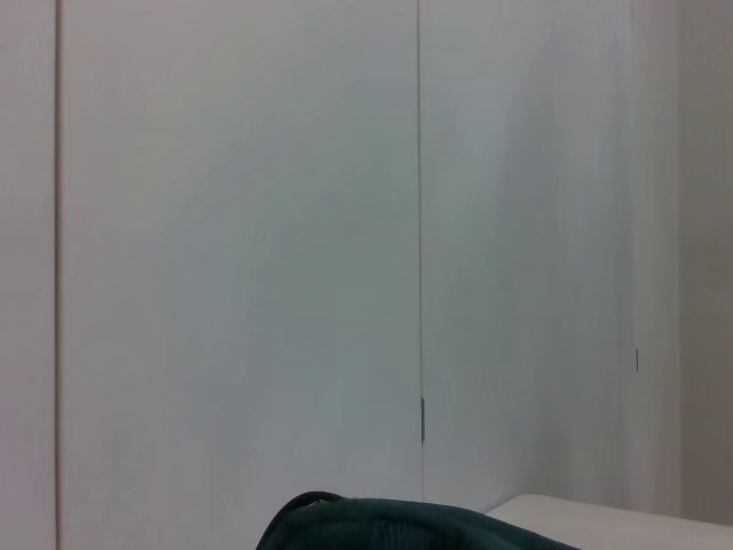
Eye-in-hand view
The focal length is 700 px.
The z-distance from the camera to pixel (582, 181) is 1056 millimetres.
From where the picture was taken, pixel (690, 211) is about 1571 millimetres away.
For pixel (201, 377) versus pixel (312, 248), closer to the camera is pixel (201, 377).
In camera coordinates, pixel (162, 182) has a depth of 440 millimetres.
